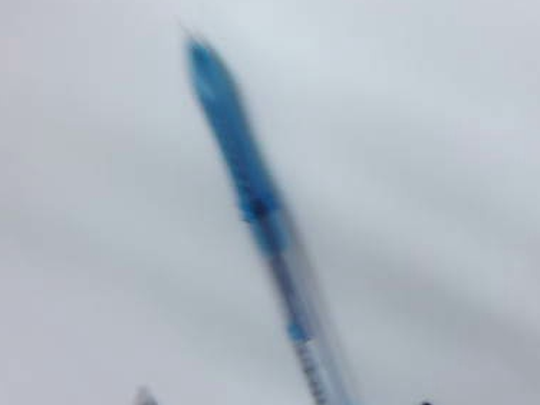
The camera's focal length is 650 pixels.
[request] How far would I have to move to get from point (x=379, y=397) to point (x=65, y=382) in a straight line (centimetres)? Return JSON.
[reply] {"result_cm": 10.3}
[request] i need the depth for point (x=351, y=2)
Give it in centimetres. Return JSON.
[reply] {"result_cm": 17.5}
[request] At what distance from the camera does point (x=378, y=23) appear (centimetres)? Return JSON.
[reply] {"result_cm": 17.5}
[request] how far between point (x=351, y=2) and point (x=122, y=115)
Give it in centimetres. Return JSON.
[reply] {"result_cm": 7.5}
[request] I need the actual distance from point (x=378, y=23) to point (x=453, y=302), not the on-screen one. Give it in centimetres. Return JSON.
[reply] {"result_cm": 8.6}
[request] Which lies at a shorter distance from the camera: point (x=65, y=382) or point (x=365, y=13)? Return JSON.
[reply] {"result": "point (x=365, y=13)"}
